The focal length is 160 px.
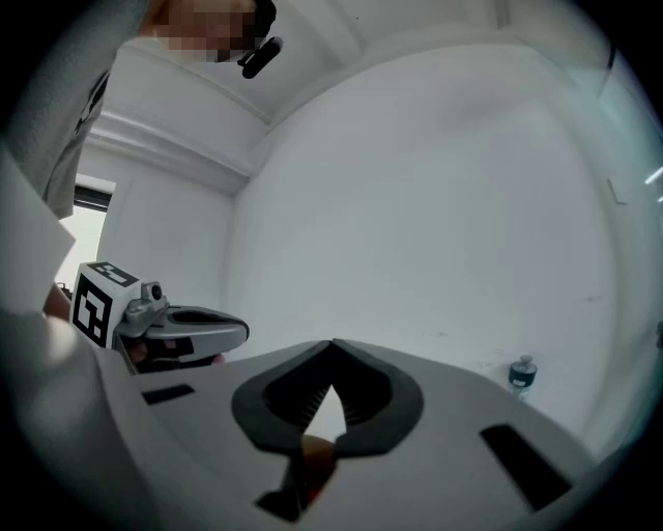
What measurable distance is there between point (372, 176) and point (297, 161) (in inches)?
19.73

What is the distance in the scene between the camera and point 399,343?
38.8 centimetres

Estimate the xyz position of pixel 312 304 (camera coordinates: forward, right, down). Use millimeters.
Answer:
(581, -75, 157)

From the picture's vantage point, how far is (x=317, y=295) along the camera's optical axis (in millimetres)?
573

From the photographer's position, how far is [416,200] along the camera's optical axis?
40.7cm

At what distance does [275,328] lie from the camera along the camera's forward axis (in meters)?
0.70

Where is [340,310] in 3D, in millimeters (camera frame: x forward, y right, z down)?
(510, 27, 158)

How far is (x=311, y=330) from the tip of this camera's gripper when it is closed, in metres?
0.51

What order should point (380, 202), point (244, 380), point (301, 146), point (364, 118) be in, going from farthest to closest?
point (301, 146) > point (364, 118) > point (380, 202) > point (244, 380)

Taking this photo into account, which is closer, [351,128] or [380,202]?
[380,202]

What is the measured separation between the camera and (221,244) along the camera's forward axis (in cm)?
122.3

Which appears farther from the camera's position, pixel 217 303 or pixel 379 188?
pixel 217 303

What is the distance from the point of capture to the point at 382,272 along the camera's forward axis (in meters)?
0.45

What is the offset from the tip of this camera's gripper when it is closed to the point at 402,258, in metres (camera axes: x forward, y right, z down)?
(0.311, 0.205, -0.066)

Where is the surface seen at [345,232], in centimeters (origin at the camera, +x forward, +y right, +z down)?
(53.6, 4.7, -10.6)

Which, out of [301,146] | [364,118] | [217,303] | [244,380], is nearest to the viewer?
[244,380]

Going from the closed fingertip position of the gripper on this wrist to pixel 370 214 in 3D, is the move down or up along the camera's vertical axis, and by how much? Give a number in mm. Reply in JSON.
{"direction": "up", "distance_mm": 214}

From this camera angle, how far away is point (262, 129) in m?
1.46

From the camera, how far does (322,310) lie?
55.0 cm

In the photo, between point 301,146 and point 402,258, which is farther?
point 301,146

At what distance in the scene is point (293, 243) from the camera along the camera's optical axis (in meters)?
0.69

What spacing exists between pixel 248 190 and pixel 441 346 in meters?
1.48

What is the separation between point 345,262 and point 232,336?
0.42 meters

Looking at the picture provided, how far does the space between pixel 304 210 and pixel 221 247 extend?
1.03 metres

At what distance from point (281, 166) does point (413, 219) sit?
86.0cm

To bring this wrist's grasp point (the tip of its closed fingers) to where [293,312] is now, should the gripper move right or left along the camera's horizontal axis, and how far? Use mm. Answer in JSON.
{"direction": "left", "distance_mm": 156}

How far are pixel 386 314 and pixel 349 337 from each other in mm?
146
